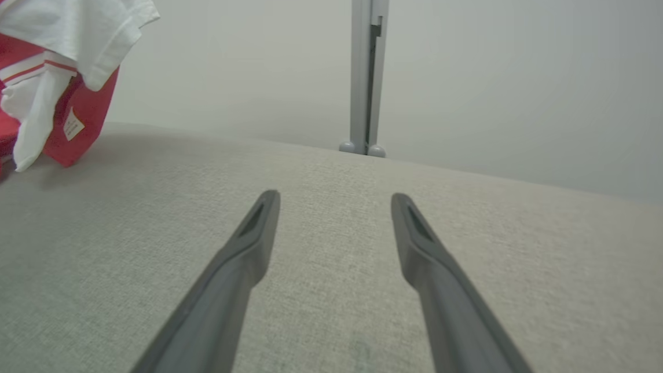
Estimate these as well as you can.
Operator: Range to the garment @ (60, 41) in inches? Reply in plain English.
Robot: It's 8.4 in away.
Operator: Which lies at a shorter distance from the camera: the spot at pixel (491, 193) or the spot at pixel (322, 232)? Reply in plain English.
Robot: The spot at pixel (322, 232), by the look of it.
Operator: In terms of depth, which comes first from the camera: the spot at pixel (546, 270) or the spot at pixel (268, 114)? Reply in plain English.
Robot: The spot at pixel (546, 270) is the nearer one.
